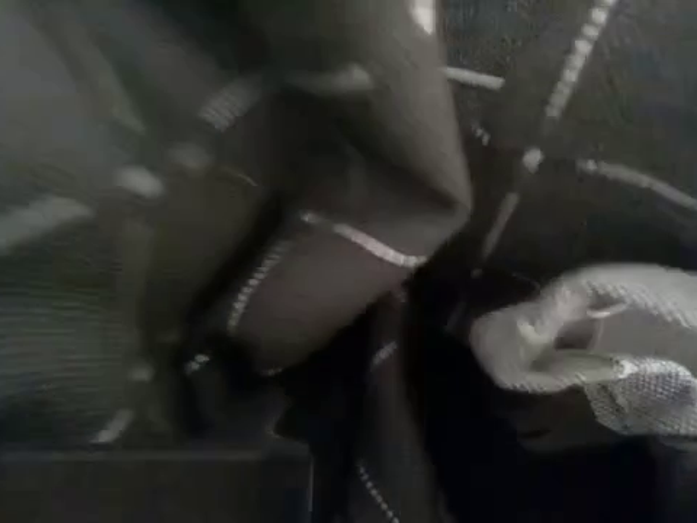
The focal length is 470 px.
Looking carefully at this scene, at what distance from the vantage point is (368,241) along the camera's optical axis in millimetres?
89

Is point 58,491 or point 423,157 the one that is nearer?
point 58,491

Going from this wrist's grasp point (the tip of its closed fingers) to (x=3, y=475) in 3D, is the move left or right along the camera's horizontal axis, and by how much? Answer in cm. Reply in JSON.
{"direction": "left", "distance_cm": 3.4}

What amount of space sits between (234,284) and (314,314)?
0.058ft

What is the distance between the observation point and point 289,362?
0.292 feet

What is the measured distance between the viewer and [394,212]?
0.292 ft

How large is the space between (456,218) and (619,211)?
48mm

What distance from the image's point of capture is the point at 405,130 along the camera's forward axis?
3.31 inches

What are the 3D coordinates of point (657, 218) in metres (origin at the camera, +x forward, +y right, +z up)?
(0.111, 0.072, 0.010)

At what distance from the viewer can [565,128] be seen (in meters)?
0.105

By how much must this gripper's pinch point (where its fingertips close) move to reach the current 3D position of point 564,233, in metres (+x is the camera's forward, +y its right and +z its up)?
(0.000, 0.042, 0.026)

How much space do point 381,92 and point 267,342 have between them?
0.050 meters

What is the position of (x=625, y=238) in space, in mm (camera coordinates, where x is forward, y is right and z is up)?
(111, 65, 5)

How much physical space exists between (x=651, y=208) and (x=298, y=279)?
0.274ft

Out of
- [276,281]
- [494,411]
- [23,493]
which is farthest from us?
[276,281]

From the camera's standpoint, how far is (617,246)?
0.112 metres

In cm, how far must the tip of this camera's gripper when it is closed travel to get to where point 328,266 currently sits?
2.9

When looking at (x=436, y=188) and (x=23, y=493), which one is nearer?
(x=23, y=493)

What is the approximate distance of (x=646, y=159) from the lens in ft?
0.351

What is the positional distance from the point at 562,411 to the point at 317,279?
4.6cm

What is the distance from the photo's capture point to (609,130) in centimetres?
10.5

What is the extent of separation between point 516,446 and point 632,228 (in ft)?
0.236

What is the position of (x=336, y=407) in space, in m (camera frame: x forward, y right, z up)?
(0.078, -0.002, -0.024)

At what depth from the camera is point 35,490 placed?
35 mm

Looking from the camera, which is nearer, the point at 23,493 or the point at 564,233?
the point at 23,493

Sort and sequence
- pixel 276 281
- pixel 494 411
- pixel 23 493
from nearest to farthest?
pixel 23 493 < pixel 494 411 < pixel 276 281
